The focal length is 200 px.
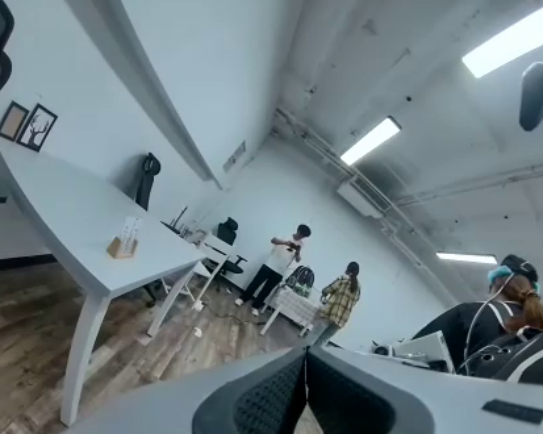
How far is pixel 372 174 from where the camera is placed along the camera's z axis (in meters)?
3.361

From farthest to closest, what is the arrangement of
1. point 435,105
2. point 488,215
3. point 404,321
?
point 404,321
point 488,215
point 435,105

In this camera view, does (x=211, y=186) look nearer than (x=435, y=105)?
No

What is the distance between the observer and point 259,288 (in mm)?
3166

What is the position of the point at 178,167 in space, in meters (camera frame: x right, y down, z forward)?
(-1.016, -0.554, 2.156)

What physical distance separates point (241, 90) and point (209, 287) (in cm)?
256.5

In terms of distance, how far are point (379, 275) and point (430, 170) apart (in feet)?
7.812

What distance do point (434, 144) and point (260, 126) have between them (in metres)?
2.475

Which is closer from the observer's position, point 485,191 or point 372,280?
point 485,191

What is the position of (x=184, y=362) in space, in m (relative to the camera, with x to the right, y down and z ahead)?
(-0.665, 0.995, 1.157)

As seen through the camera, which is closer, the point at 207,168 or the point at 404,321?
the point at 207,168

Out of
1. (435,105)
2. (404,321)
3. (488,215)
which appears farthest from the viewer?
(404,321)

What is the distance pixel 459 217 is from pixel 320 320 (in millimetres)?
3087

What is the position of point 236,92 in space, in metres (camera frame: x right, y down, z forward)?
(-0.374, -1.235, 1.904)

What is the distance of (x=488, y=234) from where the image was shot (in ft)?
7.582

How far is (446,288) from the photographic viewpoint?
11.228ft

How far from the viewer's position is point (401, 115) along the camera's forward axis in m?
2.060

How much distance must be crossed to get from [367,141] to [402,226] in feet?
7.614

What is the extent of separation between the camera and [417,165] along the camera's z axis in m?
2.484

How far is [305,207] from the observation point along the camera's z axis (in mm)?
3744

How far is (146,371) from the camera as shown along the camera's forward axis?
0.882m

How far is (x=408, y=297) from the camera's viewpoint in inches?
144.46

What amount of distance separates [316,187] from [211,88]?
2664mm
